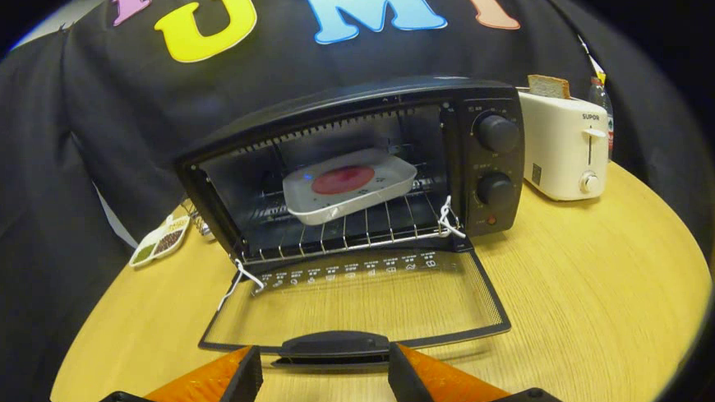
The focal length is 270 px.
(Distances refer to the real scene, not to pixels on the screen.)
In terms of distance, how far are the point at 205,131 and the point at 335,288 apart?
25.76 inches

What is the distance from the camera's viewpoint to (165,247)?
41.5 centimetres

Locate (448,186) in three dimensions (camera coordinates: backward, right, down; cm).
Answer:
(-24.4, 8.5, -1.8)

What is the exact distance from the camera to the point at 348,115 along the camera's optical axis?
0.20m

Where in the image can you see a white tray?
(348, 186)

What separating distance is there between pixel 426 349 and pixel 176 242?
46.9 cm

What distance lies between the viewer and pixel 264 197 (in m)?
0.37

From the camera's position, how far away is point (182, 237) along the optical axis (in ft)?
1.46

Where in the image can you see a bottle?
(601, 97)

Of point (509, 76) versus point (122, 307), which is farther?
point (509, 76)

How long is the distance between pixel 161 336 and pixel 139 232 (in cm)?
79.6

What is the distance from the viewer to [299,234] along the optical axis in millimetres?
286

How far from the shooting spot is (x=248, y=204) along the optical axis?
0.32 metres

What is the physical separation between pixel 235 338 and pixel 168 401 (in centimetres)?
18.4

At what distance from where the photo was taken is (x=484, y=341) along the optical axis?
173 millimetres

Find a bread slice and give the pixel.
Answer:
(548, 86)

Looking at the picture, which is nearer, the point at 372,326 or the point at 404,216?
the point at 372,326

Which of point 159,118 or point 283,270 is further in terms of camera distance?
point 159,118

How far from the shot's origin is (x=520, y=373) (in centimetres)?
13.6

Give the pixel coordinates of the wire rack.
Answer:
(338,237)

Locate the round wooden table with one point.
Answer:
(584, 302)

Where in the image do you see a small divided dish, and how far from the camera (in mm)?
[161,241], 447 mm

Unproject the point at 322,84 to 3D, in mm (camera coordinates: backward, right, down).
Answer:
(-627, -78, -346)
